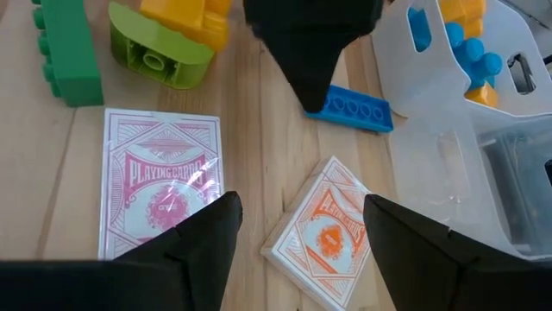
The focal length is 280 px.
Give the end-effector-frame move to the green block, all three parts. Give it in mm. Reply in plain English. 118 mm to the left, 55 mm up and 56 mm forward, relative to the hand.
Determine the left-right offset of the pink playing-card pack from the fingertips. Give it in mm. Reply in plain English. 75 mm to the left to line up with the pink playing-card pack.
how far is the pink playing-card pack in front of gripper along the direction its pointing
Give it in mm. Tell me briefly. 46 mm in the pointing direction.
